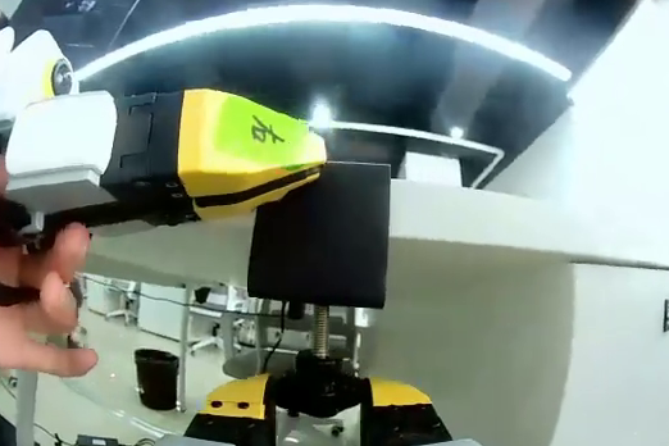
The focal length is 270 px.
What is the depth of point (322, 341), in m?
0.097
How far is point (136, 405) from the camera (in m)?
0.953
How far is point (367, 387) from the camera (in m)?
0.092
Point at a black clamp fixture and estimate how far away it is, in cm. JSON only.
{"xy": [319, 236], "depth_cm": 9.3}
